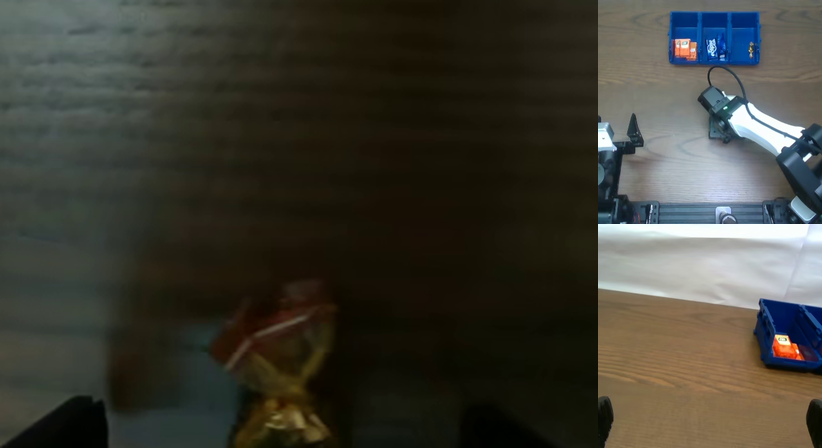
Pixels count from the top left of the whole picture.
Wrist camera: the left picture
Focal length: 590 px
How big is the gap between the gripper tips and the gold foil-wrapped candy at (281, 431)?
around 0.8cm
